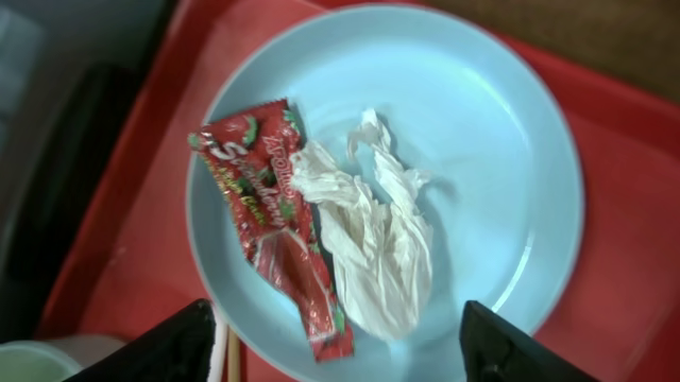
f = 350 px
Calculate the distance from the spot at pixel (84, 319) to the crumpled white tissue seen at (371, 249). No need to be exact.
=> roughly 8in
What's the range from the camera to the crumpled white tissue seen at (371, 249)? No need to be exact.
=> roughly 7in
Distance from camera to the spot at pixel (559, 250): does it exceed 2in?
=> yes
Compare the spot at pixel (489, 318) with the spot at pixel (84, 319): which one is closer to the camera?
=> the spot at pixel (489, 318)
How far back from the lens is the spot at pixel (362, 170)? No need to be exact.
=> roughly 7in
